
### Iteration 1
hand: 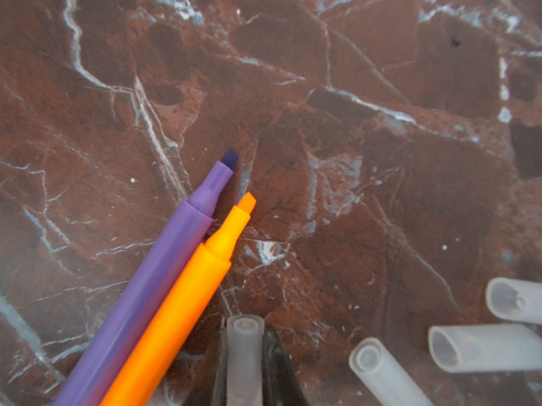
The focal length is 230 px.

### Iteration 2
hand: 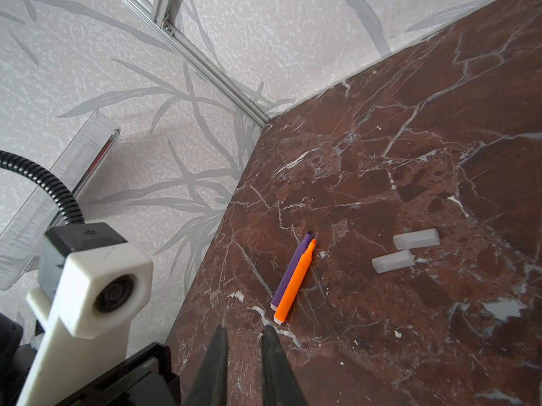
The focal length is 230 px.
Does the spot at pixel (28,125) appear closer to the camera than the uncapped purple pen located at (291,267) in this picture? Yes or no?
no
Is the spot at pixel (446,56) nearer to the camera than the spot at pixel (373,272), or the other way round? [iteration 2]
The spot at pixel (373,272) is nearer the lens.
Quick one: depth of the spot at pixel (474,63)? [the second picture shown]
Estimated at 31.9 cm.

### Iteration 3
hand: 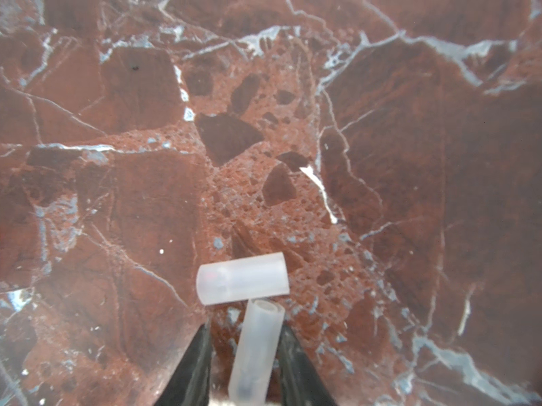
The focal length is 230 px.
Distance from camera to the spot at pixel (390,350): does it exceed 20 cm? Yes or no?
no
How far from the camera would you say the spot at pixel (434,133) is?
10.8 cm.
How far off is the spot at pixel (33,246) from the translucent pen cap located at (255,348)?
Estimated: 11.8 cm.
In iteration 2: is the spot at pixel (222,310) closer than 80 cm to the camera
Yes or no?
yes
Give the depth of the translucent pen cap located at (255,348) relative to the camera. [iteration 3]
About 9.3 cm from the camera.
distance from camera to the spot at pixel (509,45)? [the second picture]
29.9 cm or so.
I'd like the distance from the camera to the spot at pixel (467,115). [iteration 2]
It's about 29.3 cm away.
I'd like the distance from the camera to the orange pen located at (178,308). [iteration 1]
It's about 8.3 cm away.
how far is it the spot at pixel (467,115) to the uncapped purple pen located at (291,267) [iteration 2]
Close to 27.2 cm.
